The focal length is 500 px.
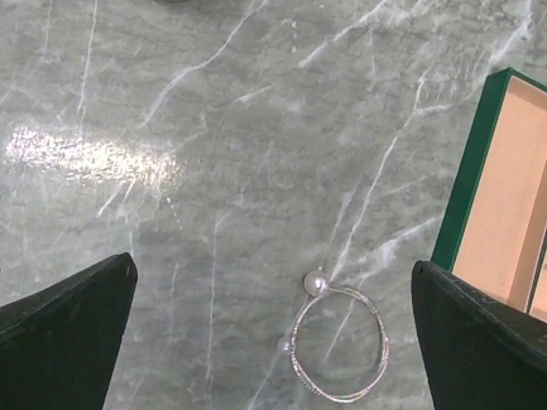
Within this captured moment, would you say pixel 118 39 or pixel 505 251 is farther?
pixel 505 251

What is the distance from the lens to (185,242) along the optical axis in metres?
0.289

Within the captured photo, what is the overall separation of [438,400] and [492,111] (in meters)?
0.255

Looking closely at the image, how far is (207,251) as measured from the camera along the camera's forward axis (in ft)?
0.958

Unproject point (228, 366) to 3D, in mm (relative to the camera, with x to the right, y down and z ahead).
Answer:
(-27, 96, 294)

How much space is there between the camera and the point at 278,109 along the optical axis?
0.305m

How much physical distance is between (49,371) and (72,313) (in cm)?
1.4

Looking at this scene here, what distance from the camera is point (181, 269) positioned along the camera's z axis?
28.8 centimetres

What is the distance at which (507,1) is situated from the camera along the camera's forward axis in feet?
1.143

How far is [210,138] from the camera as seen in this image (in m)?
0.294

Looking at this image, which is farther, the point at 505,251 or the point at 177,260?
the point at 505,251

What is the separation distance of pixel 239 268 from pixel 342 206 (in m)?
0.076

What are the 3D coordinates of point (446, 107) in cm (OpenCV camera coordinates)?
(11.8, -6.6, 33.4)

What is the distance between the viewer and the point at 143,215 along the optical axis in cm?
28.4

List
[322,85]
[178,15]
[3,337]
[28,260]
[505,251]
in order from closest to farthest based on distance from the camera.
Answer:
[3,337]
[28,260]
[178,15]
[322,85]
[505,251]

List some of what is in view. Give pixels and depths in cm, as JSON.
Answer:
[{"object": "flat tan tray", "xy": [519, 194], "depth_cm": 34.1}, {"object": "worktop", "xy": [140, 220], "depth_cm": 28.3}, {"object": "small pearl bead", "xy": [316, 281], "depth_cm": 29.8}]

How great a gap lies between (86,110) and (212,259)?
0.110 metres

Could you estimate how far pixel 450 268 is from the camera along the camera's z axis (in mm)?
306
